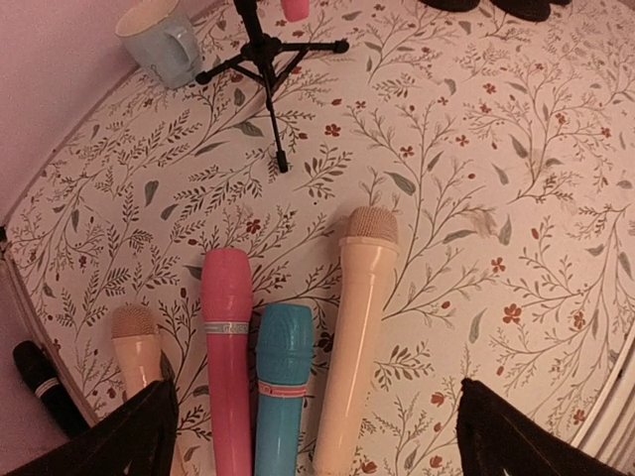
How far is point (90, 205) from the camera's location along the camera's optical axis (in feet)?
1.154

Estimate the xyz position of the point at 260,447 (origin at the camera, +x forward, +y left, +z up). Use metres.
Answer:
(0.222, 0.041, -0.164)

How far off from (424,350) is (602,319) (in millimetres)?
192

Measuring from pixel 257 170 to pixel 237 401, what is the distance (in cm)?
21.7

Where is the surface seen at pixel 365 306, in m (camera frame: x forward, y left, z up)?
(0.245, -0.038, -0.054)

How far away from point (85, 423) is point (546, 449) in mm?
421

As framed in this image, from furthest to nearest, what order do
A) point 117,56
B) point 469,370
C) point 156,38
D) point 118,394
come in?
point 117,56 → point 156,38 → point 118,394 → point 469,370

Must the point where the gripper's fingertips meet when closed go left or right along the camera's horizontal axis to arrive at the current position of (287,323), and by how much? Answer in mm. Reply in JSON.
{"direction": "left", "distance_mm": 20}

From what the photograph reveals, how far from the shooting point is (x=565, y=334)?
0.243 metres

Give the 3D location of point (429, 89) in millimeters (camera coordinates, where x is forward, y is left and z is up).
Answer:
(344, -129, 162)

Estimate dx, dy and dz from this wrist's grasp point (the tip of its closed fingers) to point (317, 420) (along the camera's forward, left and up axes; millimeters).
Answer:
(158, -3, -104)

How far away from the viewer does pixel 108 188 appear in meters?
0.356

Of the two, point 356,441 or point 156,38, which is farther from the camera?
point 156,38

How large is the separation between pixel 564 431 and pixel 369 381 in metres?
0.199

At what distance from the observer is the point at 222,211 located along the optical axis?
32.4 centimetres

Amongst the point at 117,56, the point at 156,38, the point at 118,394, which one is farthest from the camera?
the point at 117,56

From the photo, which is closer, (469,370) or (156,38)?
(469,370)

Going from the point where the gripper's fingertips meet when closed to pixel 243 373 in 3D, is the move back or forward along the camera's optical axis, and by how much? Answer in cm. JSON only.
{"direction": "forward", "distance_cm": 15.2}

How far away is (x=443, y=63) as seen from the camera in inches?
13.97

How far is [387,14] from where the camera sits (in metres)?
0.396

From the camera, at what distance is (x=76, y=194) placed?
0.362 m

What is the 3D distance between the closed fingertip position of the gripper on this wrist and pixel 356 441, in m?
0.177

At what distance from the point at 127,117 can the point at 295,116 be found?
236 millimetres

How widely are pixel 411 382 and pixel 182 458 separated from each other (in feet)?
0.719

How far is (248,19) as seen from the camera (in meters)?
0.259

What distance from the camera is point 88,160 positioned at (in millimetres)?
378
